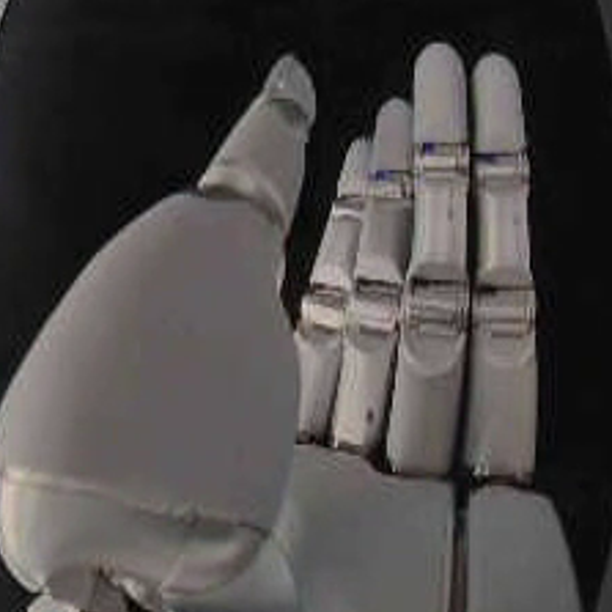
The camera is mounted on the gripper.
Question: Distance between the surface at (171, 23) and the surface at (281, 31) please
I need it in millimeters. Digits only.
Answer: 294

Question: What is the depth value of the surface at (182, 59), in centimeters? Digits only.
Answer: 71.8

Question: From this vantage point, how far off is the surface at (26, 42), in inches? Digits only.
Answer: 35.7

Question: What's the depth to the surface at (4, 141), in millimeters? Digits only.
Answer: 857

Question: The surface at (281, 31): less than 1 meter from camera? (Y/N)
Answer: Y

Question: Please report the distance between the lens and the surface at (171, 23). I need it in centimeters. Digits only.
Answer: 74.1

